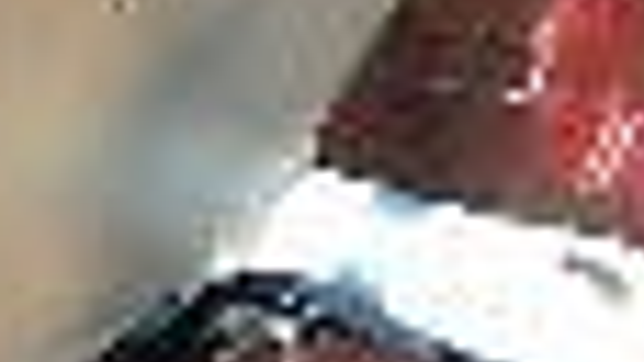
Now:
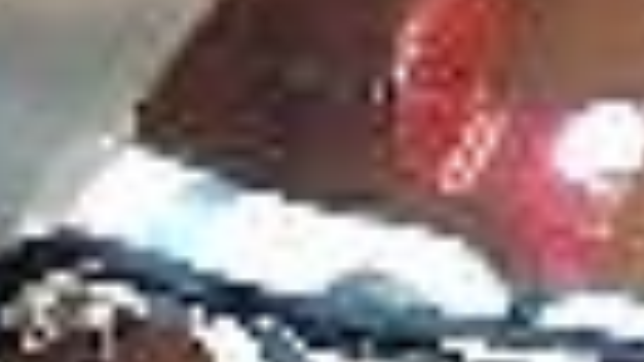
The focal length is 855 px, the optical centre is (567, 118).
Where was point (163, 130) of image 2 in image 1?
[331, 145]
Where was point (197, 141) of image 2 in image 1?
[356, 150]
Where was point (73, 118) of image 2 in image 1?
[260, 151]
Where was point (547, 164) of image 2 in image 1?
out of view
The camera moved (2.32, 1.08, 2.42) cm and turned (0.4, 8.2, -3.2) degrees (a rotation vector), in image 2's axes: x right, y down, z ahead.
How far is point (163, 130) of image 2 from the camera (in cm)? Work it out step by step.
In image 1: (331, 145)
Lens distortion: too large to triangulate
Depth ≈ 152.7 cm
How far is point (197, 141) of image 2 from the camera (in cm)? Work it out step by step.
In image 1: (356, 150)
Lens distortion: too large to triangulate
Depth ≈ 162.6 cm
